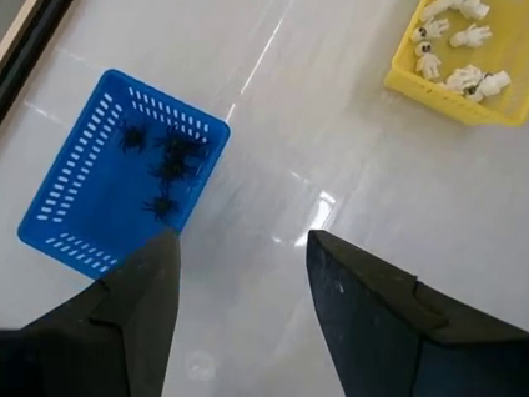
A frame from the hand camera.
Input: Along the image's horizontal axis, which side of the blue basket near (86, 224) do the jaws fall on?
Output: right
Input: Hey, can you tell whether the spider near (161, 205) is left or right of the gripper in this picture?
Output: left
